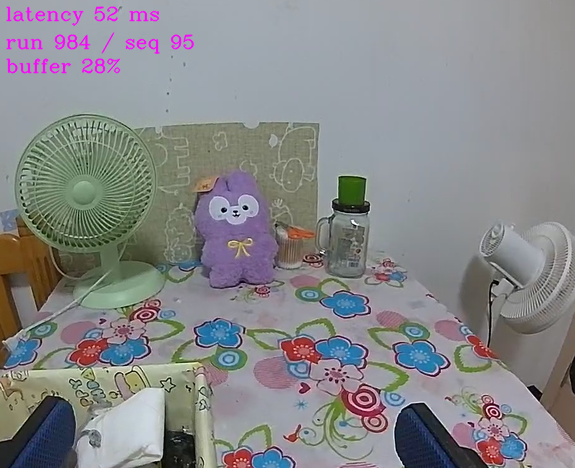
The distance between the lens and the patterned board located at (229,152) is 75 cm.
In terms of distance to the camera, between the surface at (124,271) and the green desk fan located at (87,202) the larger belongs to the surface at (124,271).
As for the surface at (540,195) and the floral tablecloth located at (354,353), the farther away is the surface at (540,195).
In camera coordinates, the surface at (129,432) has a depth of 24 cm.
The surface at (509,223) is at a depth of 97 cm.
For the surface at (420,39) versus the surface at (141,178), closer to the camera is the surface at (141,178).
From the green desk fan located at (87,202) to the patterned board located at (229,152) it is 33 cm.
